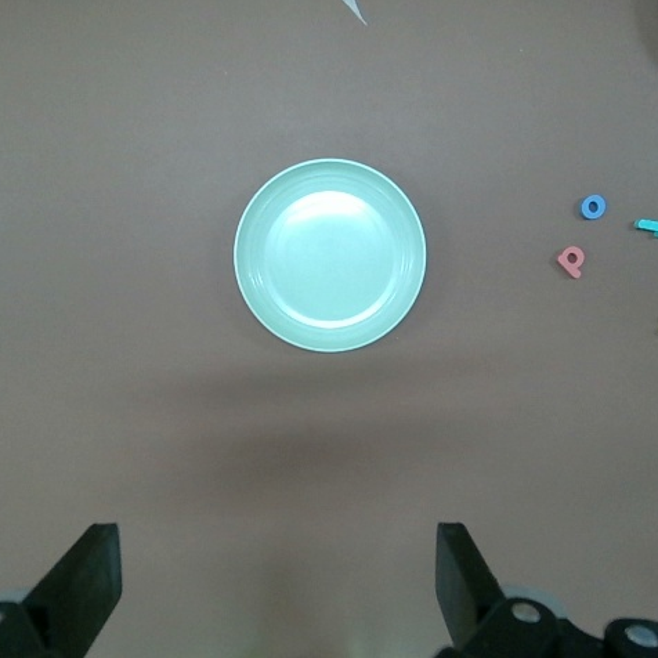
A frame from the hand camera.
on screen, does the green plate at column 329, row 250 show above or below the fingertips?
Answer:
above
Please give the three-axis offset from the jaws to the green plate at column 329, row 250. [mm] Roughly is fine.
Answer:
right 26, then up 112, then forward 415
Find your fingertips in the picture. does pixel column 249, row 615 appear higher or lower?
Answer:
lower
